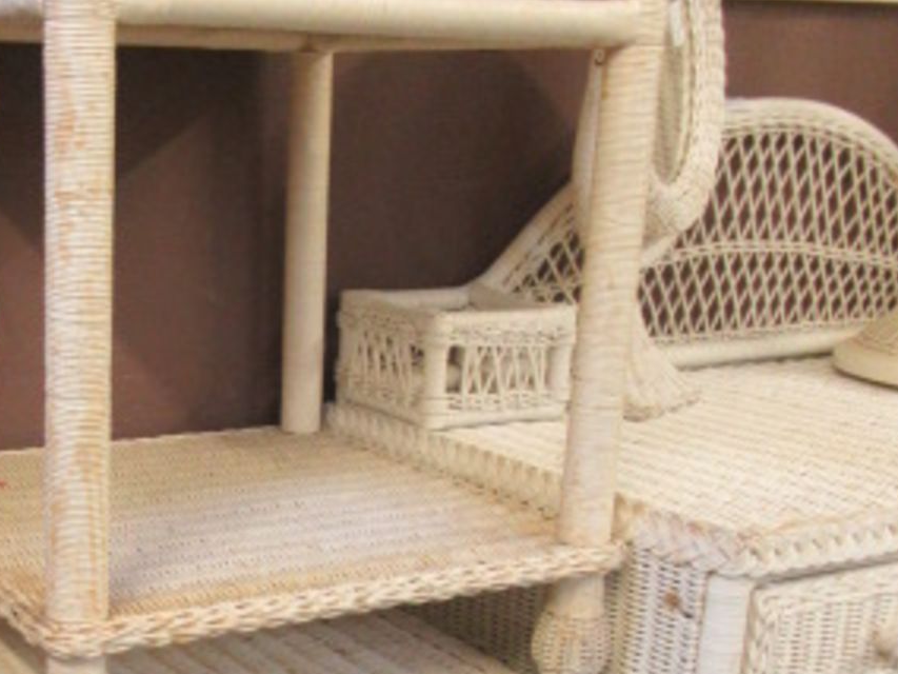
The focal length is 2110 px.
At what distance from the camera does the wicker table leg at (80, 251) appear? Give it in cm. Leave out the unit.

112.1

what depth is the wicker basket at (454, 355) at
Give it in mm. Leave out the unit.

1587

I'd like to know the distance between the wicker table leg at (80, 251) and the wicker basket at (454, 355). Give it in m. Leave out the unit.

0.530

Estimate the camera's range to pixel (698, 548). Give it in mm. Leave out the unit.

1343

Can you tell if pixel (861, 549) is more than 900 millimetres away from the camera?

yes

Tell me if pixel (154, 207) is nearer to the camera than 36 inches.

no

